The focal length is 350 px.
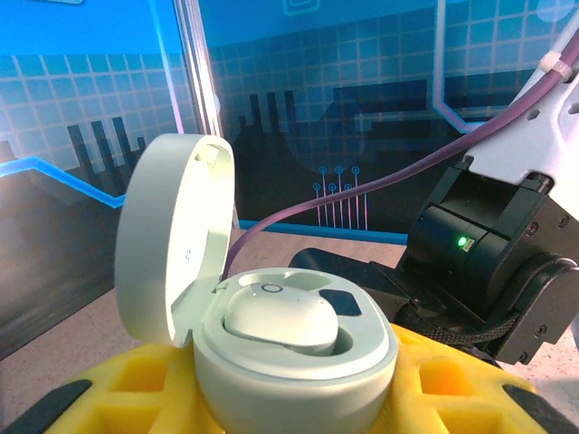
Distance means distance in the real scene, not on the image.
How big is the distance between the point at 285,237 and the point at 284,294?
0.71m

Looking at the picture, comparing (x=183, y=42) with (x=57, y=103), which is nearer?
(x=57, y=103)

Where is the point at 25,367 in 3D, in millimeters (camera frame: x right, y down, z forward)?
(-363, 208, 479)

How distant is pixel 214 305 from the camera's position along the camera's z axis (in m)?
0.07

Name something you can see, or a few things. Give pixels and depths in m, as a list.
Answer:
- pale mint-white oval plastic case [298, 366]: 0.053 m

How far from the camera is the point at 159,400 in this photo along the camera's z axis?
5.6 cm

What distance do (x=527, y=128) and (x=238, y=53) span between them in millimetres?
693

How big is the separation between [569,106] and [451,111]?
0.49 metres

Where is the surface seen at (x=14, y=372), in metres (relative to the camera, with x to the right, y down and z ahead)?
(-0.375, 0.212, 0.475)

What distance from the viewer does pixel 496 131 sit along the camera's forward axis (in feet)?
0.63

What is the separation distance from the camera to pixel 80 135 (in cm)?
58.7

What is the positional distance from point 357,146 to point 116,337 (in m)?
0.55

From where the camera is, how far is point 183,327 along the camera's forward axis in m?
0.07

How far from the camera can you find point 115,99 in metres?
0.64

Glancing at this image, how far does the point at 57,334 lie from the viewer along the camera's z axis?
543 mm

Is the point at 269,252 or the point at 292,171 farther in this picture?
the point at 292,171

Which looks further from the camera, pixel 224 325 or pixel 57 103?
pixel 57 103

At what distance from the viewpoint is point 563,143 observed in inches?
6.26
